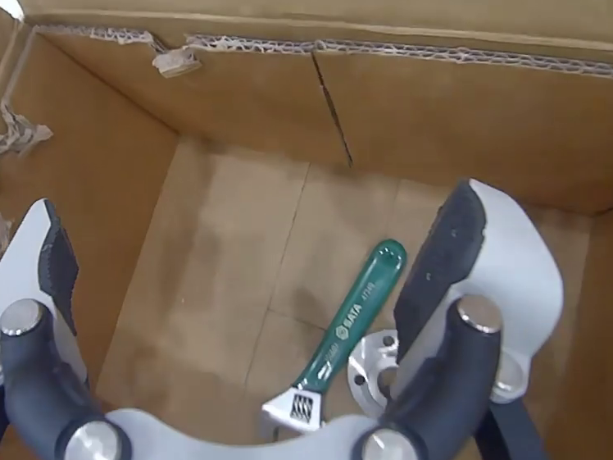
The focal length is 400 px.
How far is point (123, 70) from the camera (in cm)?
21.1
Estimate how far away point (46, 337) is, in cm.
7.7
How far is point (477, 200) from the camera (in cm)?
9.1
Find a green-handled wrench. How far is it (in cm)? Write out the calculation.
Pixel: (296, 410)
Edges: (283, 427), (406, 254)
Span in the image = √((406 - 283)² + (427 - 254)²) = 212 px
Physical span ≈ 13.4 cm
Distance from the camera = focal length × physical span / span in the image = 400 × 13.4 / 212 = 25.3 cm
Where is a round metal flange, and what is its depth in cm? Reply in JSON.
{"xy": [373, 359], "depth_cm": 23.2}
